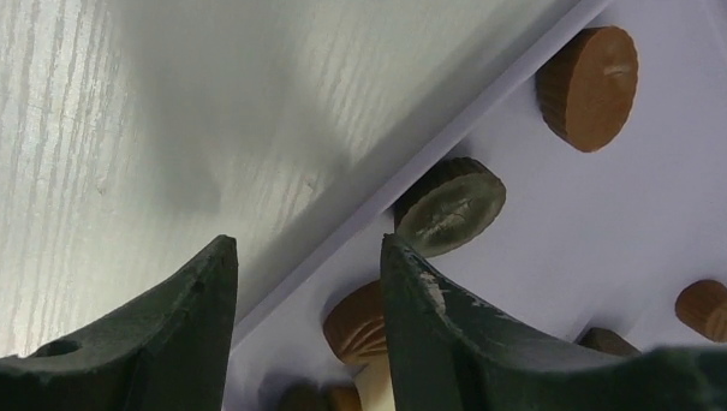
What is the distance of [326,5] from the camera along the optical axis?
13.4cm

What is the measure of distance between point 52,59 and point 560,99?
0.140 meters

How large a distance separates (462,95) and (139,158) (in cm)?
9.7

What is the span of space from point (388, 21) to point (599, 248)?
0.132 meters

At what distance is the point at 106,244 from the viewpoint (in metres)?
0.150

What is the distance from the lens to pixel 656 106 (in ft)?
0.611

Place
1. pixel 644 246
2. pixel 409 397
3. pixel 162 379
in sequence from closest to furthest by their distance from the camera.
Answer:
1. pixel 162 379
2. pixel 409 397
3. pixel 644 246

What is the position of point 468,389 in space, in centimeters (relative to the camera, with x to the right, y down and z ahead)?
(1.3, 2.3, 6.8)

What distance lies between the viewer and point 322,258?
17.3cm

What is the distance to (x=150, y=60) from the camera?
0.416ft

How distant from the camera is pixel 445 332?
0.080 meters

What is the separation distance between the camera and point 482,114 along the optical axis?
16.2 cm

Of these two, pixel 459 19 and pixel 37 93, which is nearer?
pixel 37 93

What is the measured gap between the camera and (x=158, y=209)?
0.491 feet

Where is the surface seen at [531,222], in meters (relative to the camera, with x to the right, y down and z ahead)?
(0.061, 0.006, 0.197)

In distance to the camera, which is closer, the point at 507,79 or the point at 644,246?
the point at 507,79

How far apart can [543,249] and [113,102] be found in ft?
0.527

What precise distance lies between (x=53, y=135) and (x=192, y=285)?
67mm

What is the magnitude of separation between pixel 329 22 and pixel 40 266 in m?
0.111

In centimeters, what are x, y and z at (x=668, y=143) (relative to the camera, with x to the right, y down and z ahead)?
(11.0, -2.3, 19.7)

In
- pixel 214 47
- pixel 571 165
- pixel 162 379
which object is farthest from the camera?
pixel 571 165

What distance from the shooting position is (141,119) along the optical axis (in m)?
0.134

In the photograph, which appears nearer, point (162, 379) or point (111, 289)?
point (162, 379)
